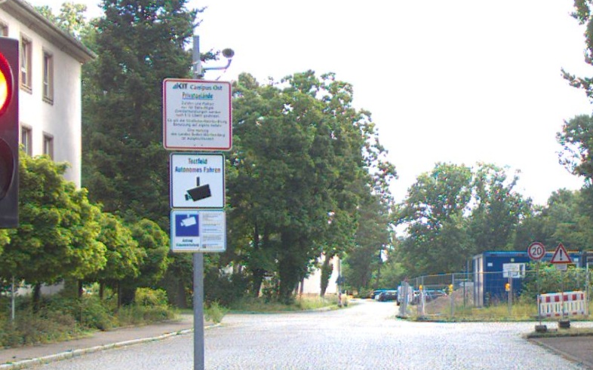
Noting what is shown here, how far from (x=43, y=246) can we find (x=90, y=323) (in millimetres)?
12278

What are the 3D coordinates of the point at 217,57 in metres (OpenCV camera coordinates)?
(-3.57, -5.55, 57.20)

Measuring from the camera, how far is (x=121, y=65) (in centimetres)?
5465

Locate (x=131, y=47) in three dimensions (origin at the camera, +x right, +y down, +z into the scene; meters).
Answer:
(-7.16, -5.73, 55.08)

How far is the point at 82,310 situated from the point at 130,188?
1064 cm

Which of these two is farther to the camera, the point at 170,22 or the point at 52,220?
the point at 170,22

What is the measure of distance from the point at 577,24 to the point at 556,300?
49.7 feet

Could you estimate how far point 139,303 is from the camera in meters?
49.7

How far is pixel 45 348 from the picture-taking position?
32.0 m

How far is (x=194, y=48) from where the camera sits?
181 feet

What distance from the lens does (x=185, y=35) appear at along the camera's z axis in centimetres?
5575

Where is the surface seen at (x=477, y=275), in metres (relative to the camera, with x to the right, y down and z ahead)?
(9.22, 4.37, 61.42)

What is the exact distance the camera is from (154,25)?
182ft

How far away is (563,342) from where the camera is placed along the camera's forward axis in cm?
3587

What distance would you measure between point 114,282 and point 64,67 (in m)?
10.7

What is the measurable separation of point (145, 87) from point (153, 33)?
8.54 ft

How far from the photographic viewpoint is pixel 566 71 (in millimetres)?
47146

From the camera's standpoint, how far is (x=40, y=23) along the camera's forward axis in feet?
168

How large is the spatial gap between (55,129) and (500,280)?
71.2 feet
